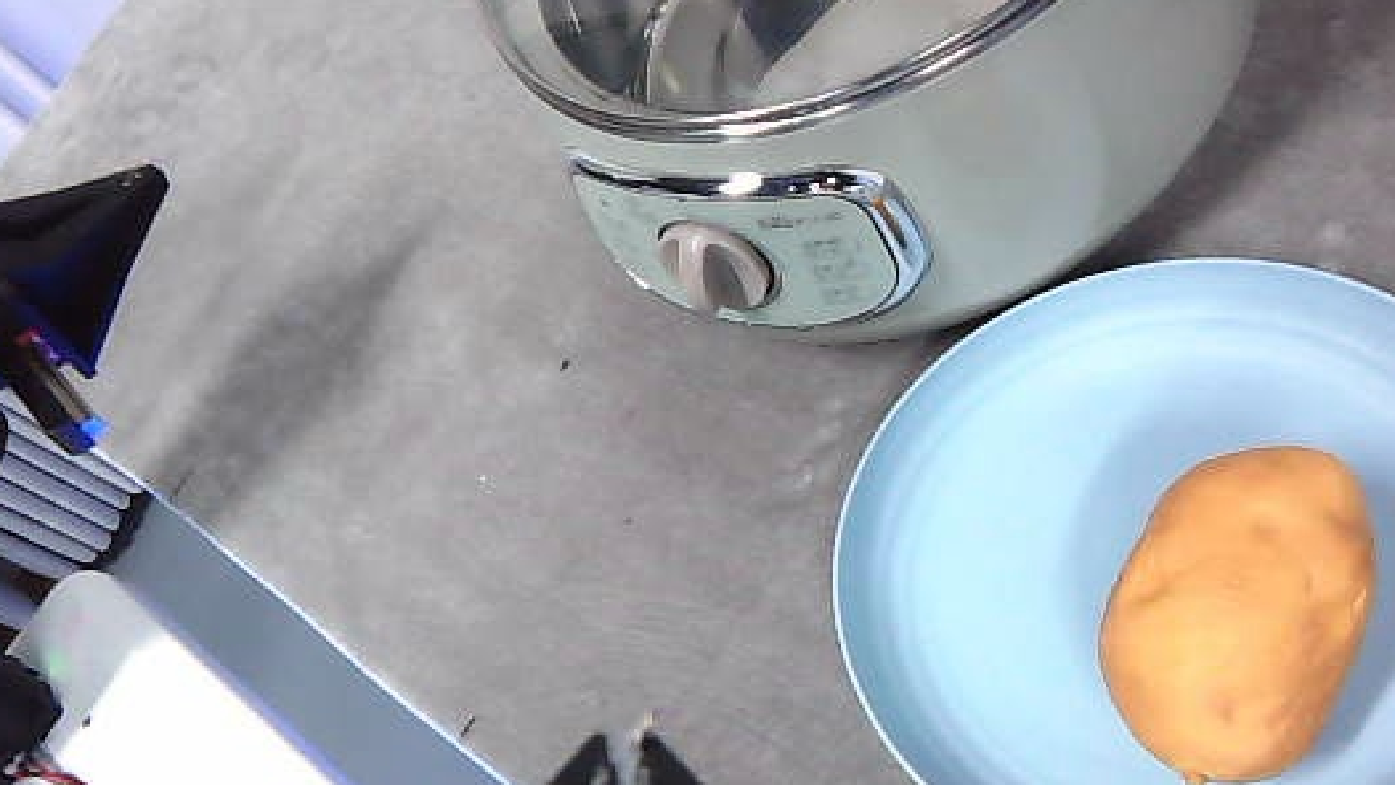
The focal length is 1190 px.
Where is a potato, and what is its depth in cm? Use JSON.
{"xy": [1234, 616], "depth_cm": 30.7}
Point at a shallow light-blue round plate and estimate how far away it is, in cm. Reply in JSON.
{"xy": [1006, 486], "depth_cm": 40.4}
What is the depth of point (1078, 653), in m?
0.38
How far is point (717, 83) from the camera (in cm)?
49.4
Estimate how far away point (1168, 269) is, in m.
0.39
